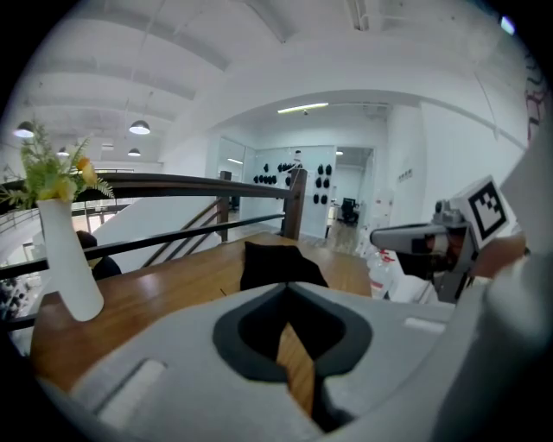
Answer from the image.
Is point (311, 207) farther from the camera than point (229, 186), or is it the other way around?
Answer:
Given point (311, 207) and point (229, 186), the farther one from the lens is point (311, 207).
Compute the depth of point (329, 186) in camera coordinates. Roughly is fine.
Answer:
From where the picture was taken, point (329, 186) is about 342 centimetres away.
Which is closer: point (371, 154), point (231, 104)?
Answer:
Comparing how far point (371, 154) and point (231, 104) are from the camera, the nearer is point (231, 104).
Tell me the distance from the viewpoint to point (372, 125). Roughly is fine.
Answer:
Point (372, 125) lies at roughly 257 centimetres from the camera.
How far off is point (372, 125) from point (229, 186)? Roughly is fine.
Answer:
Straight-line distance, point (229, 186) to point (372, 125): 401 centimetres.
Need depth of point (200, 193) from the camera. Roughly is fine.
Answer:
Point (200, 193) lies at roughly 54 centimetres from the camera.
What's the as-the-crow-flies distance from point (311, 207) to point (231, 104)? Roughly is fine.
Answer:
The straight-line distance between point (311, 207) and point (231, 104) is 310 centimetres.
